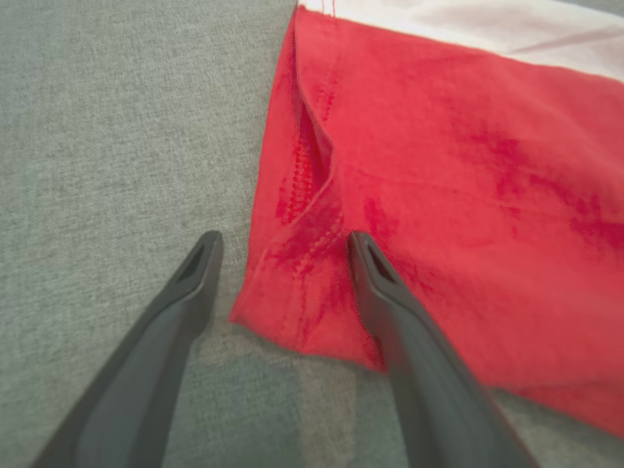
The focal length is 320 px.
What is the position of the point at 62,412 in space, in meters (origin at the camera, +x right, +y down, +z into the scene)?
(-0.066, 0.048, 0.075)

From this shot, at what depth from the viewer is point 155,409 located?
6.0 centimetres

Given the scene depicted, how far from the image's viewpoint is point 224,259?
3.81 inches

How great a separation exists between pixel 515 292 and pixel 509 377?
2.3 cm

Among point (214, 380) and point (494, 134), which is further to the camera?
point (494, 134)

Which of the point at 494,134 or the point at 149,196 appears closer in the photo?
the point at 149,196

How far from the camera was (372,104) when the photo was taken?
0.12 m

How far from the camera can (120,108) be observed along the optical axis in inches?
4.44

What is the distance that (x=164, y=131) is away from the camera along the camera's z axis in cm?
11.1

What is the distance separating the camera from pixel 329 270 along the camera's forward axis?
9.8 centimetres

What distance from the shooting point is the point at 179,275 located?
8.0cm

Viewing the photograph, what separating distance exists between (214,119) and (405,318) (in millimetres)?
95

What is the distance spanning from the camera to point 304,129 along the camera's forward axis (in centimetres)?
11.5

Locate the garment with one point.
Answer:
[504,163]

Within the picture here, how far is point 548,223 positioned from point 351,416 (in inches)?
3.51

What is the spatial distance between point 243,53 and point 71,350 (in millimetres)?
130

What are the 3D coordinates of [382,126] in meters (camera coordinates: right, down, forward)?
(0.026, -0.040, 0.121)

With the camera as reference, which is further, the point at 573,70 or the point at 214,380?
the point at 573,70
